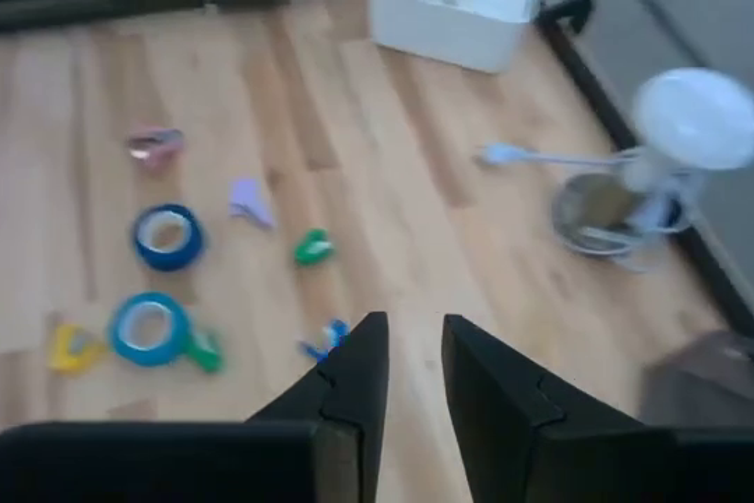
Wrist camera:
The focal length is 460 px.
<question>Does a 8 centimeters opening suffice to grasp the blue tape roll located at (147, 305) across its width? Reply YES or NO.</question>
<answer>YES</answer>
